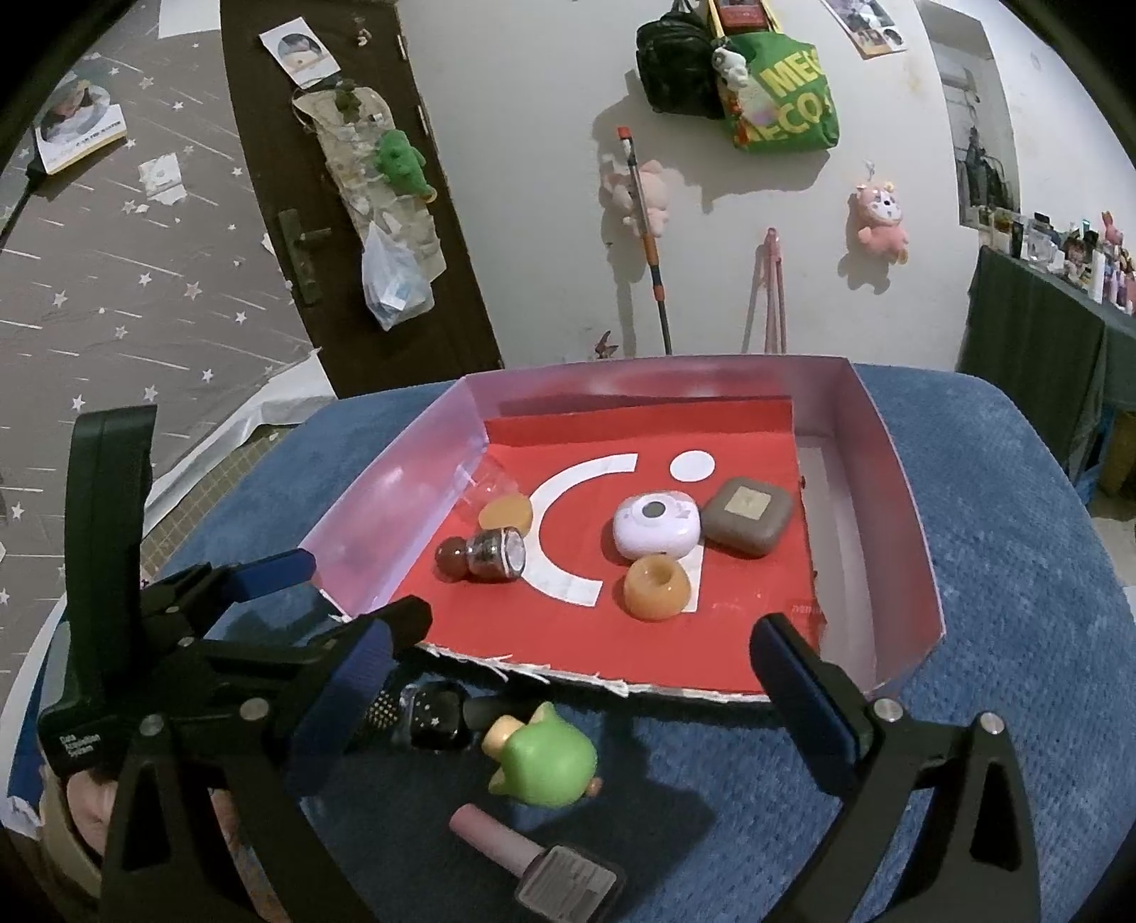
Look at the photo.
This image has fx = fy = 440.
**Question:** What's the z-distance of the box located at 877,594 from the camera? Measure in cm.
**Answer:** 17.5 cm

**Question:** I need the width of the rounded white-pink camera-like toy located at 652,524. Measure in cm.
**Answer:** 4.9 cm

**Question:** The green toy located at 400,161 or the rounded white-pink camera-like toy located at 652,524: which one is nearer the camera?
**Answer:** the rounded white-pink camera-like toy

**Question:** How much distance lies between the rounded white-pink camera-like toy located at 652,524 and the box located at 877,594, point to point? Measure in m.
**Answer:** 0.131 m

